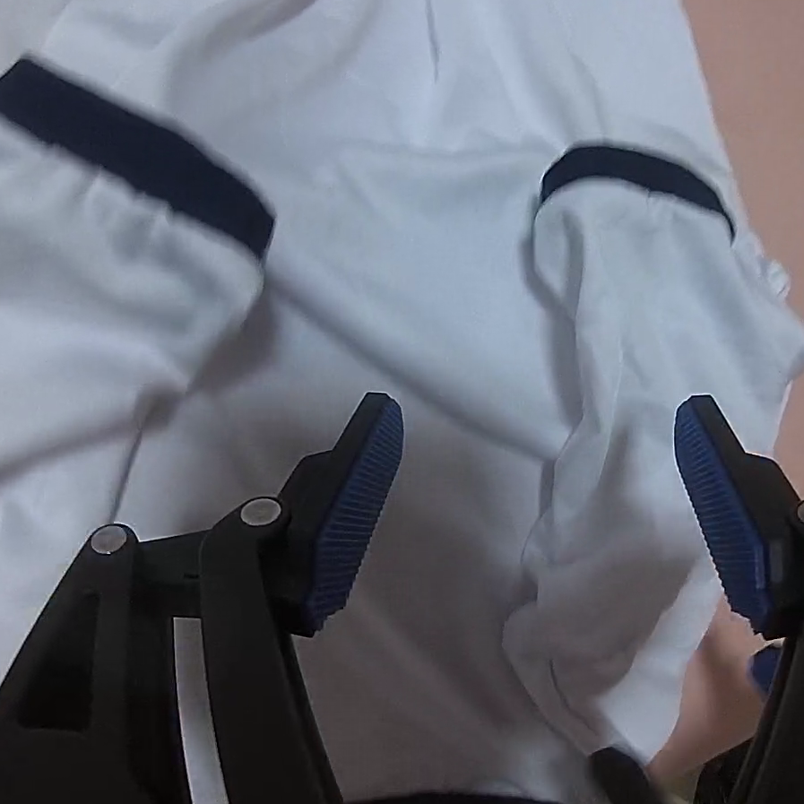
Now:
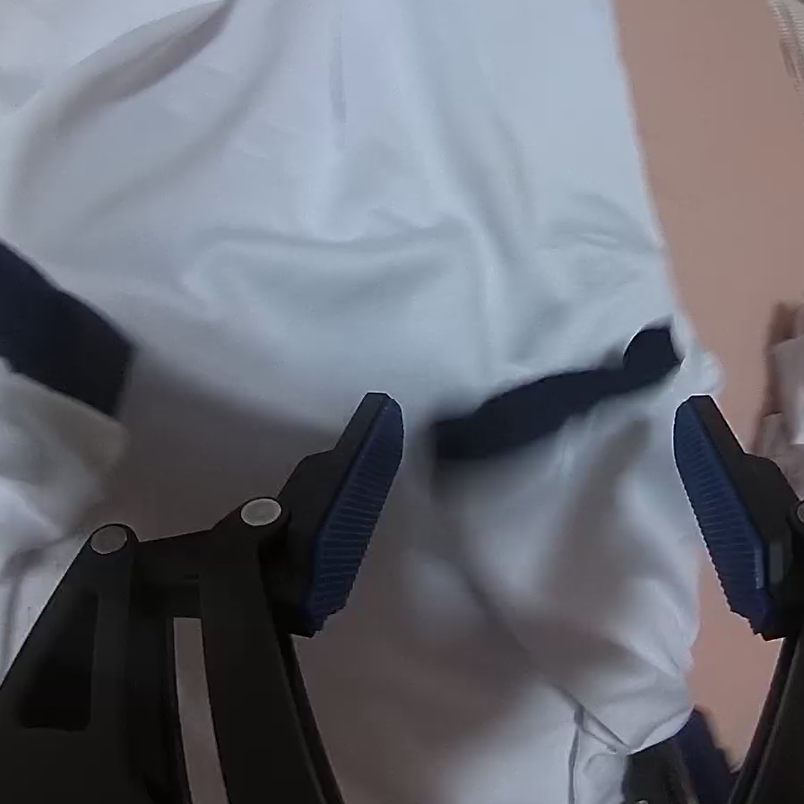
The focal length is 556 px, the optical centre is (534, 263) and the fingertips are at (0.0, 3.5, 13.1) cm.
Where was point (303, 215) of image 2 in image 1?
[410, 132]
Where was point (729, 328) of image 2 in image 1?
[795, 247]
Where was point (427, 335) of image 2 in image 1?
[522, 229]
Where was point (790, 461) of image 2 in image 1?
out of view
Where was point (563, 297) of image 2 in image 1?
[640, 205]
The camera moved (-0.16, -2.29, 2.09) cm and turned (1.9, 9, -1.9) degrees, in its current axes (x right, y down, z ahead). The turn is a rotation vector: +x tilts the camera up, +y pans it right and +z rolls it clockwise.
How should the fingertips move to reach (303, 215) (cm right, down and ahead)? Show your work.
Match in image 1: (410, 132)
Lens distortion: small
With the camera's turn undone = (410, 132) rotated by (-1.9, -9, 1.9) degrees = (320, 140)
Disparity in y = 140 − 215 = -75 px
Pixels from centre = 140 − 263 = -123 px
Depth = (focal length × move down − pixels from centre × move ahead) / disparity = (556 × (-2.29) − (-123) × 2.09) / (-75) = (-1273.24 − (-257.07)) / (-75) = -1016.17 / (-75) = 13.5 cm
Right of the camera ≈ -6.0 cm
Down from the camera ≈ -1.2 cm
From the fingertips = (right, down, depth) − fingertips = (-6.0, -1.2, 13.5) − (0.0, 3.5, 13.1) = (-6.0, -4.7, 0.4) cm
Is that point where the fingertips would close? no
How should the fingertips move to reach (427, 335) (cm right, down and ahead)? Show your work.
Match in image 1: (522, 229)
Lens distortion: small
With the camera's turn undone = (522, 229) rotated by (-1.9, -9, 1.9) degrees = (435, 245)
Disparity in y = 245 − 335 = -90 px
Pixels from centre = 245 − 263 = -18 px
Depth = (focal length × move down − pixels from centre × move ahead) / disparity = (556 × (-2.29) − (-18) × 2.09) / (-90) = (-1273.24 − (-37.62)) / (-90) = -1235.62 / (-90) = 13.7 cm
Right of the camera = (x − centre x) × depth / focal length = (427 − 534) × 13.7 / 556 = -2.6 cm
Down from the camera = (y − centre y) × depth / focal length = (335 − 263) × 13.7 / 556 = 1.8 cm
From the fingertips = (right, down, depth) − fingertips = (-2.6, 1.8, 13.7) − (0.0, 3.5, 13.1) = (-2.6, -1.7, 0.6) cm
Is that point where the fingertips would close? maybe
